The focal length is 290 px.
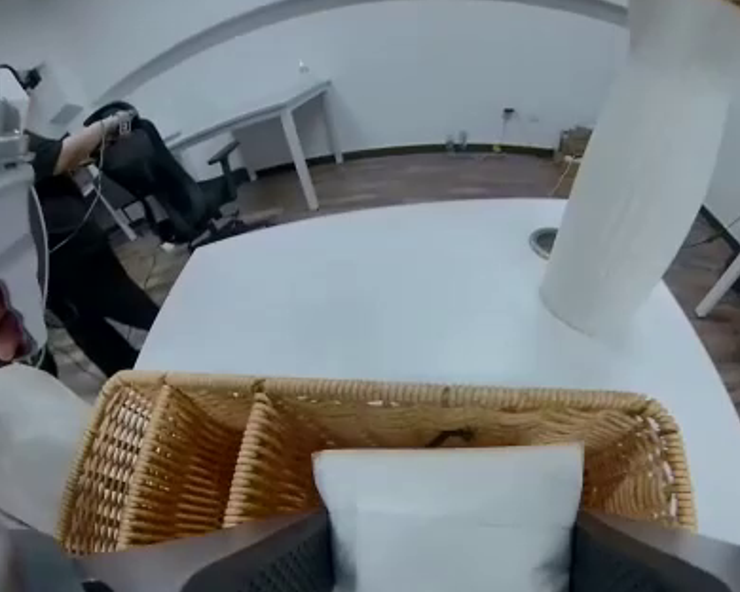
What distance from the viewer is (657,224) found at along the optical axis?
11.8cm

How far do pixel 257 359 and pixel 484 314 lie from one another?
0.702 ft

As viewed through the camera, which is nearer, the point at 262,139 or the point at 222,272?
the point at 222,272

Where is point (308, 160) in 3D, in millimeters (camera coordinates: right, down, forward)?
(-577, -1222, 2671)

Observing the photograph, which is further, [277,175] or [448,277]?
[277,175]

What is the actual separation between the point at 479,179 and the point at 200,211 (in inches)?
70.70

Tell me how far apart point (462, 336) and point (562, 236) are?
0.12 m

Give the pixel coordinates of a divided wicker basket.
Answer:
(162, 437)

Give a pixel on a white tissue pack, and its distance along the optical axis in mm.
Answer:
[450,566], 53 mm

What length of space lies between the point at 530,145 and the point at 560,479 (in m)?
2.94

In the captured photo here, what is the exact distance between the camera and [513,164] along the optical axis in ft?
7.42

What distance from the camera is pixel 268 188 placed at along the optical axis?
2.52 metres

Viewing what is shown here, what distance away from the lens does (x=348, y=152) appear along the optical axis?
8.577ft

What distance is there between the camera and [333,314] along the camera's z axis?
0.28 meters

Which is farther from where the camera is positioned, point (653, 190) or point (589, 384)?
point (589, 384)

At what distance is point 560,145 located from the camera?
214.9 centimetres

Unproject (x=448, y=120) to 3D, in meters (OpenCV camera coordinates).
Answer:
(0.575, -1.500, 2.300)

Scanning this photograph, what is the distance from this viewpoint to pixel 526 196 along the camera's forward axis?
185.6 cm

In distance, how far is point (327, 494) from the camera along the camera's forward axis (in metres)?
0.07
